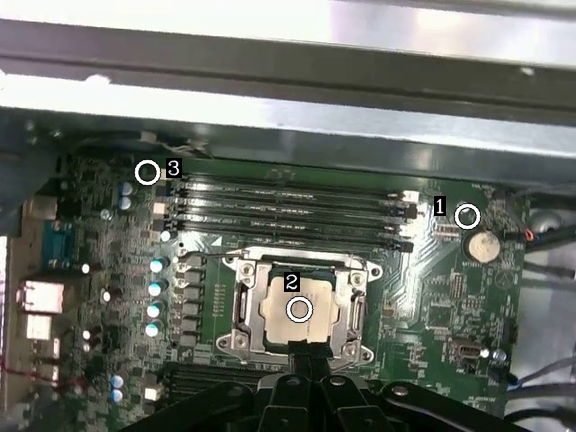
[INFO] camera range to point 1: 233 millimeters
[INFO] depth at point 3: 233 millimeters
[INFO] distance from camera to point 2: 228 millimeters
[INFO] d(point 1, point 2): 126 millimeters
